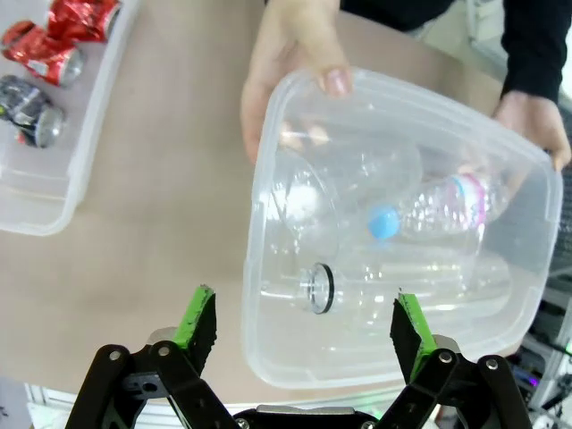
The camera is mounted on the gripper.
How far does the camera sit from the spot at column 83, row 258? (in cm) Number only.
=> 34.9
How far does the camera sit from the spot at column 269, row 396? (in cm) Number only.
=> 44.6
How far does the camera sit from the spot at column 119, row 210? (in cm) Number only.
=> 35.6
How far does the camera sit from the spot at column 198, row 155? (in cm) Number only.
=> 37.3
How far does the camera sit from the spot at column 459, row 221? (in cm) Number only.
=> 29.1
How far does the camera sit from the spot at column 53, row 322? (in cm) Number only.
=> 34.3
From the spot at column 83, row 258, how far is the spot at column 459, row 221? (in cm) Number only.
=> 43.2
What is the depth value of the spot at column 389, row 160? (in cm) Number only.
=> 26.5
